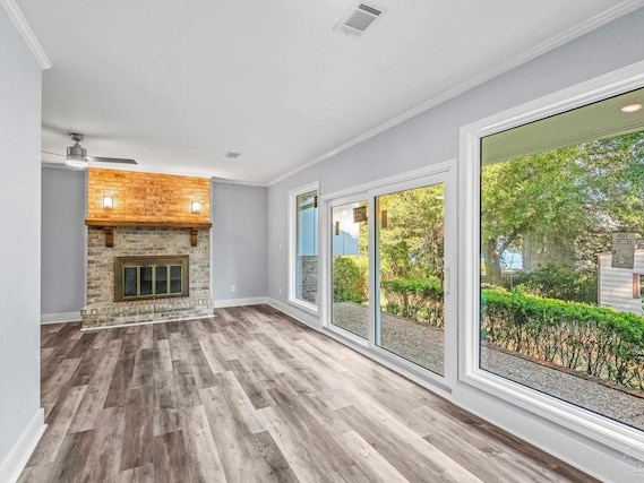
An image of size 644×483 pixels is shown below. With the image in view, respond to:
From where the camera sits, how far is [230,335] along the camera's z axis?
15.4 ft

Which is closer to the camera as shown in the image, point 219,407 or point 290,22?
point 290,22

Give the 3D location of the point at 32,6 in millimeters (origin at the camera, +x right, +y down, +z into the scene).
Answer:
(-1580, -1284, 1800)

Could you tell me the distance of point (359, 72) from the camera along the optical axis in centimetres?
249

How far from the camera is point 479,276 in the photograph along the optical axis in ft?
8.69

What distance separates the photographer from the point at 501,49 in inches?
84.7

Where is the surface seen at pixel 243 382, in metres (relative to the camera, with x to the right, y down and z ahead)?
(-0.74, 1.34, 3.10)

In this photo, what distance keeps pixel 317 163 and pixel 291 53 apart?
9.02 feet

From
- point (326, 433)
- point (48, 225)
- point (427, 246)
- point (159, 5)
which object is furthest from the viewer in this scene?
point (48, 225)

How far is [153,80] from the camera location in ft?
8.59

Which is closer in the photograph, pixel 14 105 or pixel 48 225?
pixel 14 105

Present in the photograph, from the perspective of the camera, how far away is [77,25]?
77.3 inches

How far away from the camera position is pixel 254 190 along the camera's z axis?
23.0ft

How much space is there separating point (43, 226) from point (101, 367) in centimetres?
325

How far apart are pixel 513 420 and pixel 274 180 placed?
5.47 meters

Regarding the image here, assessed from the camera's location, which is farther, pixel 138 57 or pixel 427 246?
pixel 427 246

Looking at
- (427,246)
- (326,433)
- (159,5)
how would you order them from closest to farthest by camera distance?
1. (159,5)
2. (326,433)
3. (427,246)

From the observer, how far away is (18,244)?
194 centimetres

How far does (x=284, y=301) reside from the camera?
618 cm

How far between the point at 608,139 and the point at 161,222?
234 inches

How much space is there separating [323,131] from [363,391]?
2.78 metres

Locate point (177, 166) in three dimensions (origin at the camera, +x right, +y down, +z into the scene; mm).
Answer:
(-2424, -1251, 5501)

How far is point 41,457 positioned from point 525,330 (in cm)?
332
